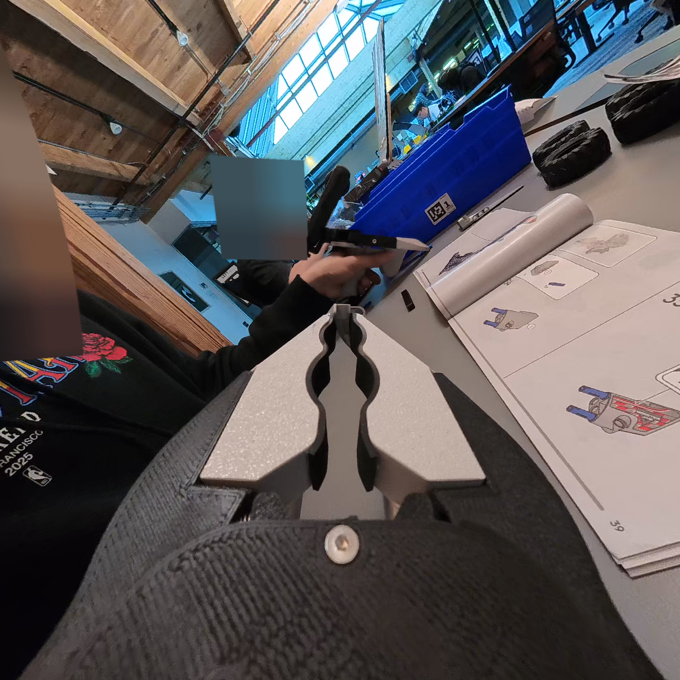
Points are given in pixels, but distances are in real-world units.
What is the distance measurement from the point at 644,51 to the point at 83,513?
2.894 feet

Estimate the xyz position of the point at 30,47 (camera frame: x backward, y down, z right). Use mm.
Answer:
(-2448, -2431, -2573)

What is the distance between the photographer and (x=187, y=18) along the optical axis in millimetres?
3270

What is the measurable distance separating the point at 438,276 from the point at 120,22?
446.3cm

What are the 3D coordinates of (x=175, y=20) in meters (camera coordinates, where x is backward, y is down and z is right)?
(-3.161, -3.435, -1.774)

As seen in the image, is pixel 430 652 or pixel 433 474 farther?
pixel 433 474

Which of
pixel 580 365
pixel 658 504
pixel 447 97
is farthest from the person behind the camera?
pixel 447 97

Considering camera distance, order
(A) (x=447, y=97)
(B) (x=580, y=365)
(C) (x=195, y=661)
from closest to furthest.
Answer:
(C) (x=195, y=661), (B) (x=580, y=365), (A) (x=447, y=97)

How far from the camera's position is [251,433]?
74 millimetres

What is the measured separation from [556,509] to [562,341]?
0.457 ft

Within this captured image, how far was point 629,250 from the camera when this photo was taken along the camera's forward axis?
17.8 centimetres

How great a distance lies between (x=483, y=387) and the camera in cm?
18.2

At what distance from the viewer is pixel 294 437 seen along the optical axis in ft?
0.24

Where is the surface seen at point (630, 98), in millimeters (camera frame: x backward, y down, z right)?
(-292, -244, 293)

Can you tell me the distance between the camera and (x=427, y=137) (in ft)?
12.64

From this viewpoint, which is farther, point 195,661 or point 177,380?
point 177,380

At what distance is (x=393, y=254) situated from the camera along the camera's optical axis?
1.428ft

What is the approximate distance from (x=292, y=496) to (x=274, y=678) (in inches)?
1.48

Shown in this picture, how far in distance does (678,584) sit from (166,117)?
5.66 metres

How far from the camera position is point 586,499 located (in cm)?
10.8

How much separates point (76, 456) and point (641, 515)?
338 millimetres

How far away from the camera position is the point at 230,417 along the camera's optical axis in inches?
3.06

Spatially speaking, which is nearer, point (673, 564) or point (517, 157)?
point (673, 564)
